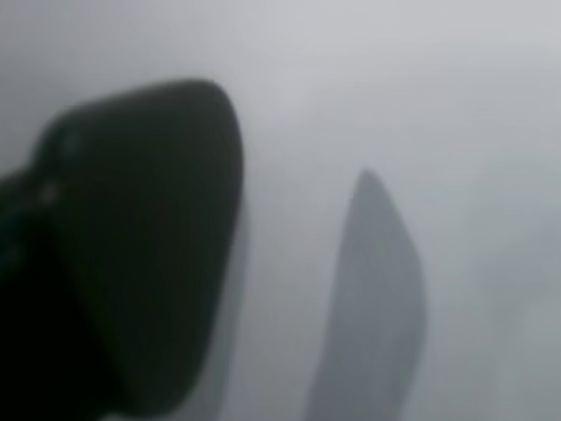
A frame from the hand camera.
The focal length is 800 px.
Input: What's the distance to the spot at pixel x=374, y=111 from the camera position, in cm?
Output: 15.2
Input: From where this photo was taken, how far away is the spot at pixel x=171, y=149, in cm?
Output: 8.9
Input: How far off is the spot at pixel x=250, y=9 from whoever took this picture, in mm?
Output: 163
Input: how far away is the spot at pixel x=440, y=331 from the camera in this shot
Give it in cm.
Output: 14.7
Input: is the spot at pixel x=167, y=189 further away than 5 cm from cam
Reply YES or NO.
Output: YES
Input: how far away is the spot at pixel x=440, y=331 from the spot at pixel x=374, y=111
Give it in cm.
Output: 4.3
